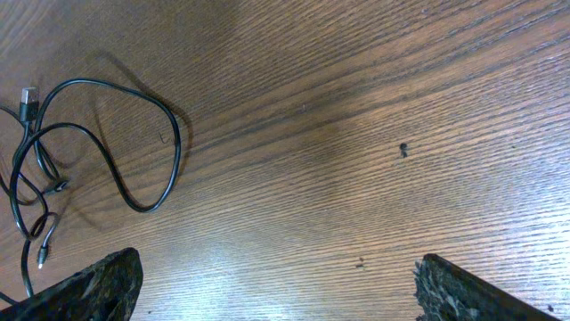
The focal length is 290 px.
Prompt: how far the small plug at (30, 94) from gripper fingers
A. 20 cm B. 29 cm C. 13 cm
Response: B. 29 cm

